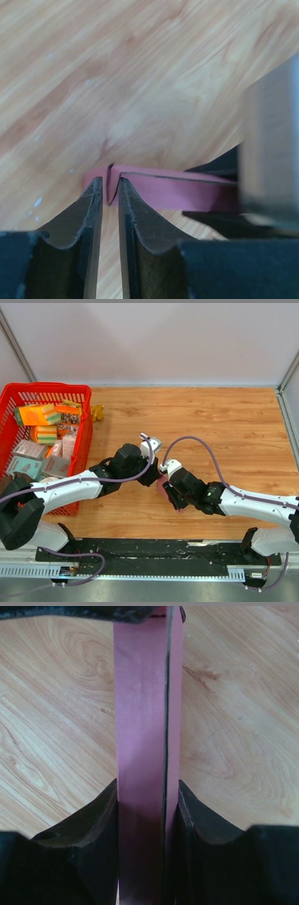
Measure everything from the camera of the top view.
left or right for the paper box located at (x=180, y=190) For the paper box located at (x=180, y=190), it's right.
